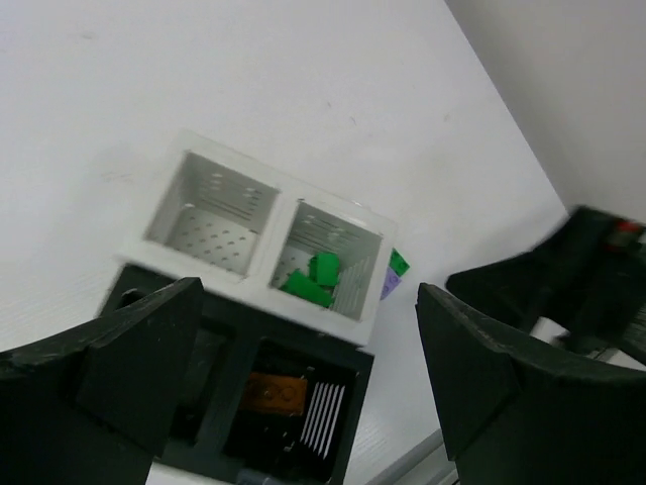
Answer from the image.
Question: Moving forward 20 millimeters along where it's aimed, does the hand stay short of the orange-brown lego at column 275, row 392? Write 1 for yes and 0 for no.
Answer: 1

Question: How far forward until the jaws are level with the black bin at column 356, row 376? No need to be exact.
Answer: approx. 26 millimeters

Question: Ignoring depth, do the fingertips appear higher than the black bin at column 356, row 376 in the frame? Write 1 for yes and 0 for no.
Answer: 1

